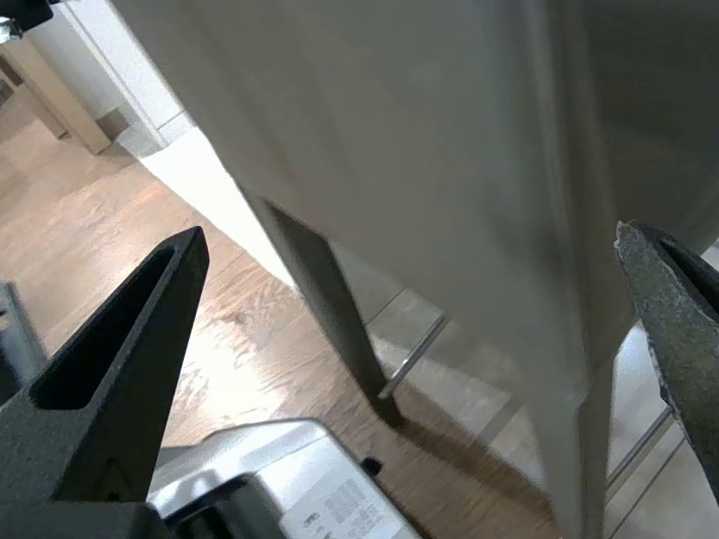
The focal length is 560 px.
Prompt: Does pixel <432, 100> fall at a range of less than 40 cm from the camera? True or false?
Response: True.

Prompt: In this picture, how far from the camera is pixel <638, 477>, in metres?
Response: 0.726 m, roughly.

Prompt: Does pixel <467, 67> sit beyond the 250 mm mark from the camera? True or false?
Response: False.

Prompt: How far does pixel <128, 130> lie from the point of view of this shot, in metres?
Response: The camera is 1.832 m from pixel <128, 130>.

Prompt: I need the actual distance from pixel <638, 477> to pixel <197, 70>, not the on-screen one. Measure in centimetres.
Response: ~72.3 cm

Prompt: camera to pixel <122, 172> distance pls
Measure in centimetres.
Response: 166.6 cm or so.

